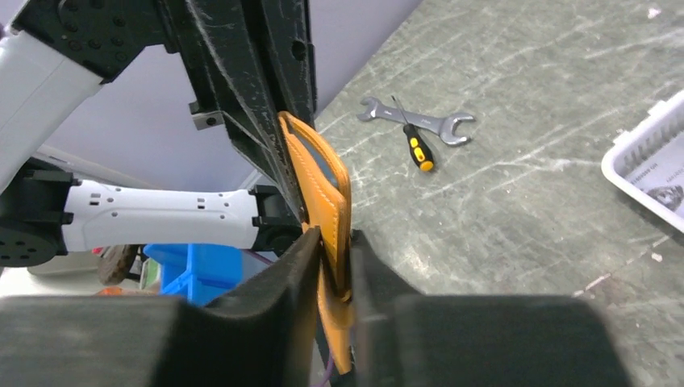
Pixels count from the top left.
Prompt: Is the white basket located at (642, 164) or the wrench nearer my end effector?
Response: the white basket

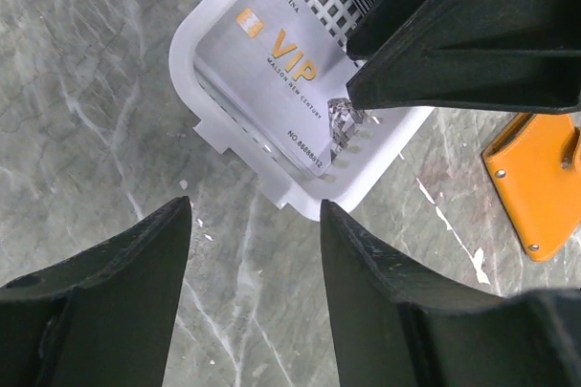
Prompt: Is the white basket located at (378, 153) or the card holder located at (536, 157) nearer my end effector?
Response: the white basket

